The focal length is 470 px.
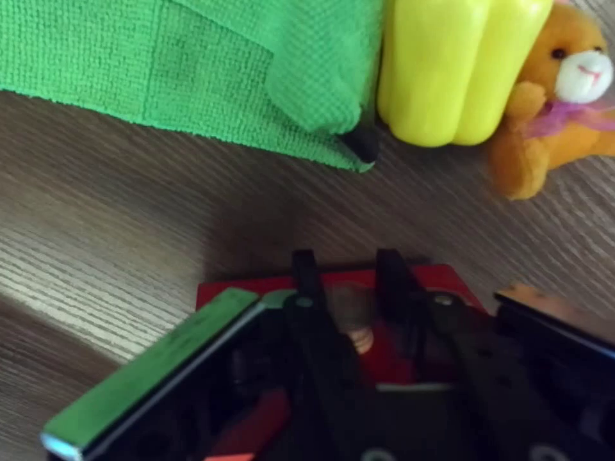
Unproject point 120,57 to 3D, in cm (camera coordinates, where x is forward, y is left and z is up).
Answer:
(16.6, 6.7, 6.3)

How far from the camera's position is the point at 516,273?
9.38 inches

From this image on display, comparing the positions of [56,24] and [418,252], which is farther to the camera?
[418,252]

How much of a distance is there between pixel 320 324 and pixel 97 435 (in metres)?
0.056

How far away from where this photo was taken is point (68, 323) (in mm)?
221

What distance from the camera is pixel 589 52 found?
0.157 metres

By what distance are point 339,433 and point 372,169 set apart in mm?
143

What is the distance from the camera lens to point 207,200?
0.659ft

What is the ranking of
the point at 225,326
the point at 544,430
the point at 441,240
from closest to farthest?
1. the point at 544,430
2. the point at 225,326
3. the point at 441,240

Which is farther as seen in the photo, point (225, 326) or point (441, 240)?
point (441, 240)

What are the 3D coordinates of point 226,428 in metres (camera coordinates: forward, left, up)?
(0.105, 0.018, -0.045)

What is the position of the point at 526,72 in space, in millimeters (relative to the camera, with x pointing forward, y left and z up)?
(161, -72, 52)

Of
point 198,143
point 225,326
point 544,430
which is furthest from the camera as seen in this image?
point 198,143

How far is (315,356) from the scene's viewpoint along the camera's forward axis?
0.328 ft

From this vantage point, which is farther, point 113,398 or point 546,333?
point 546,333

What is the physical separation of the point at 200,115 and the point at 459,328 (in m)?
0.123

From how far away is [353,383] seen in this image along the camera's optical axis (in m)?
0.089

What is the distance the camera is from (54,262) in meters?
0.206

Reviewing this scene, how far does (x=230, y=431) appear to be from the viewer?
10.6 cm

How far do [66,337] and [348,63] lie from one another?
18.6 cm

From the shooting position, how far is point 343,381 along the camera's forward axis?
3.52 inches

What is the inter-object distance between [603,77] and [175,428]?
16.1cm

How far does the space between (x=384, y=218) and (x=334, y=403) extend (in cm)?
14.0
